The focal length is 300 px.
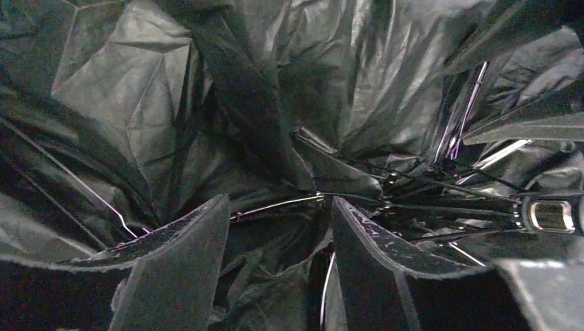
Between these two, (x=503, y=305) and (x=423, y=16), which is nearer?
(x=503, y=305)

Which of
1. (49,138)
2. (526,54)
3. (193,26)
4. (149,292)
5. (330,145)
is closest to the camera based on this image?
(149,292)

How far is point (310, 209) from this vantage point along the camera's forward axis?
214mm

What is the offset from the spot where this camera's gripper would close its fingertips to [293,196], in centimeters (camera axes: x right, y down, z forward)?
(0.7, 0.3, 6.1)

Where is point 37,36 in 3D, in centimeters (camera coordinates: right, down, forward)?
(-12.9, -6.7, 15.0)

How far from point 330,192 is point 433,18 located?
0.556ft

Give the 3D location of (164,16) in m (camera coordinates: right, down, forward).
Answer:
(-0.075, -0.089, 0.173)

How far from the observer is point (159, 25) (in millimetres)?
170

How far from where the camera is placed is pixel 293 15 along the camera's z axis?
0.200 meters

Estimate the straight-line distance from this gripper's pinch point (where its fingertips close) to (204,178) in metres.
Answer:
0.060

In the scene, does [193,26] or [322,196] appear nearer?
[193,26]

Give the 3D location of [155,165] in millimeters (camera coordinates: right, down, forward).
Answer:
(-77, -1, 170)

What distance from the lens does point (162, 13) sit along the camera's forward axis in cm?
17.4

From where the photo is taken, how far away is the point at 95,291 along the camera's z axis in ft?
0.160

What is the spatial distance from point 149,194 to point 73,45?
0.087m

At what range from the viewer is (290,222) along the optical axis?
209 mm

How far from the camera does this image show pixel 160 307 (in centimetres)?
7.2

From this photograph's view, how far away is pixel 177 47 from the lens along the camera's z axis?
0.172 m

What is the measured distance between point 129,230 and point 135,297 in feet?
0.385

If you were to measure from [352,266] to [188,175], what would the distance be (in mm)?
120

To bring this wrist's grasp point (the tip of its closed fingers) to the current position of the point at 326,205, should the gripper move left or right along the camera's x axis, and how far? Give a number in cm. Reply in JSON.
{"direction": "right", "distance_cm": 3.2}

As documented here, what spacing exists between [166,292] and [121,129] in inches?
4.59

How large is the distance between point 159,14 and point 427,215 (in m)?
0.229

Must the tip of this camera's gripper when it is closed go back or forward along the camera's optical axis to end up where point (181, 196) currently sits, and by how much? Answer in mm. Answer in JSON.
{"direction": "forward", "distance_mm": 30}

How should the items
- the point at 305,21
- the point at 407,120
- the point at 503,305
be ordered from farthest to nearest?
1. the point at 407,120
2. the point at 305,21
3. the point at 503,305

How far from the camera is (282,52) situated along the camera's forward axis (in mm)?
196
